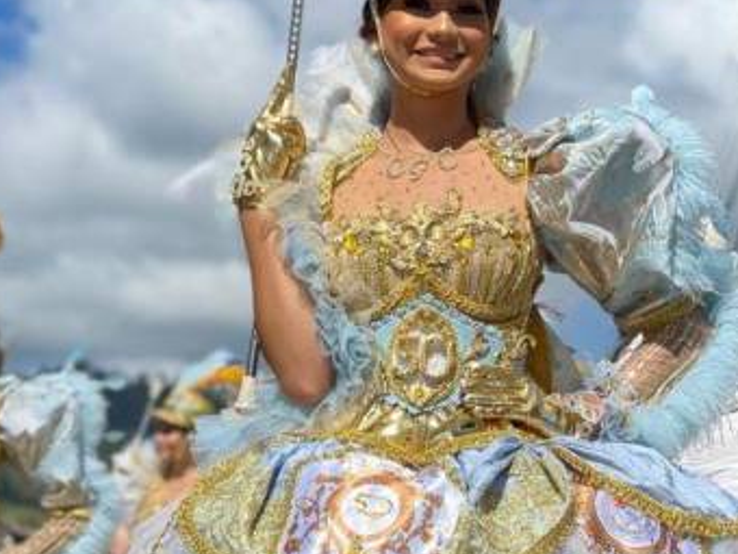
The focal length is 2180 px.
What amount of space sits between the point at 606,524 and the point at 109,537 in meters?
3.86

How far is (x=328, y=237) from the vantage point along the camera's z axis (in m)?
4.42

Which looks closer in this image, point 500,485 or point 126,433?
point 500,485

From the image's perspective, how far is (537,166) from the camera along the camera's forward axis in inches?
176

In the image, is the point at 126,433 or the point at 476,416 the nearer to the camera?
the point at 476,416

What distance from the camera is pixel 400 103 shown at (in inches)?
180

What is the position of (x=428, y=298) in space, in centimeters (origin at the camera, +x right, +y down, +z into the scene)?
(12, 4, 434)

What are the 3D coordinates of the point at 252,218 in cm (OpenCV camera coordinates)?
(-24, -12, 446)

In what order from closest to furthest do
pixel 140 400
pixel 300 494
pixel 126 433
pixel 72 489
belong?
pixel 300 494 → pixel 72 489 → pixel 126 433 → pixel 140 400

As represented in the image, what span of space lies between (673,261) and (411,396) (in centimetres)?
60

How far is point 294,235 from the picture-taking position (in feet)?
14.5

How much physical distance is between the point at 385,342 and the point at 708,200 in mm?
717

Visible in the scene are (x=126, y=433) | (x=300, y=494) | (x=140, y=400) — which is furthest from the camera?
(x=140, y=400)

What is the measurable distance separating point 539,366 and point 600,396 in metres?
0.14

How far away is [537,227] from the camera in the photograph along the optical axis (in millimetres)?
4421

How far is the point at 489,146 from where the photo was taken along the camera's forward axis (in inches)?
178

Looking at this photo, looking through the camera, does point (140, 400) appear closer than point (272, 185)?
No

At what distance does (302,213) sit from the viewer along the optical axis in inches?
175

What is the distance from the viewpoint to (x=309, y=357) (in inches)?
173

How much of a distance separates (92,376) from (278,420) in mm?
3506

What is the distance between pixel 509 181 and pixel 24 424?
10.9 feet

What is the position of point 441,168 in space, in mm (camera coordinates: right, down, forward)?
(149, -221, 4473)

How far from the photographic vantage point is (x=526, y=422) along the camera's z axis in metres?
4.31
